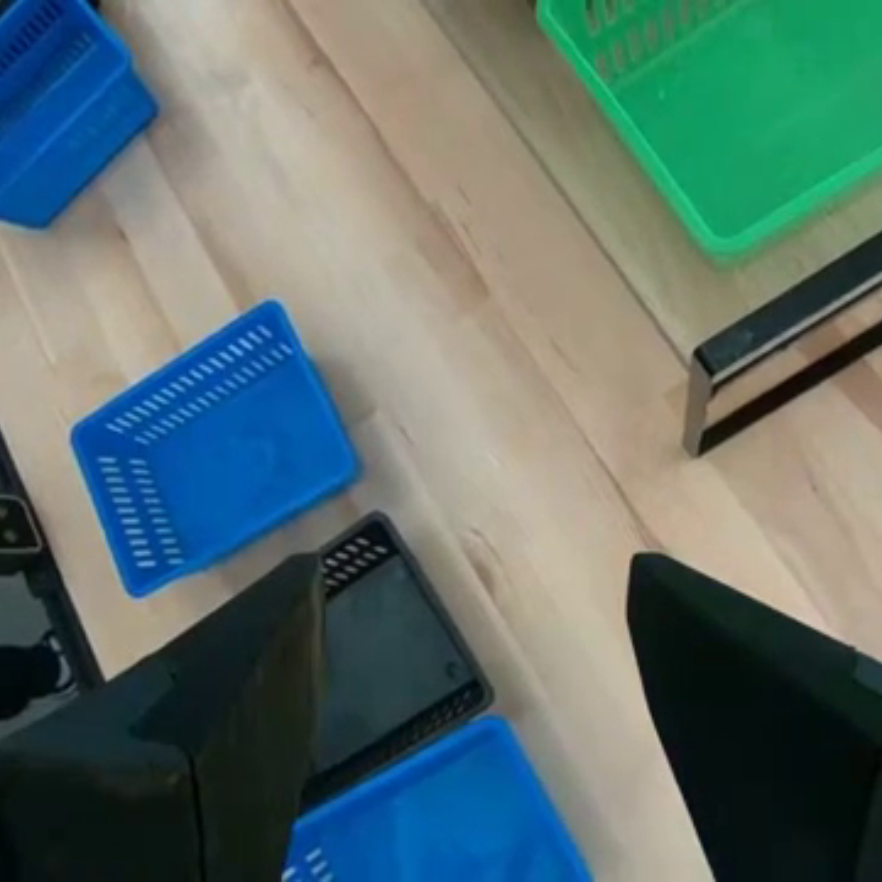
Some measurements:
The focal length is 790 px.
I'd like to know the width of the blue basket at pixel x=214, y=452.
Approximately 15.5 centimeters.
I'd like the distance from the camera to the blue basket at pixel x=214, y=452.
About 51.2 centimeters.
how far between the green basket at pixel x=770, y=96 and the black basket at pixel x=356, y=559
Roughly 34.5 centimeters.
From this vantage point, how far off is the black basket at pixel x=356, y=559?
It's 44.6 centimeters away.
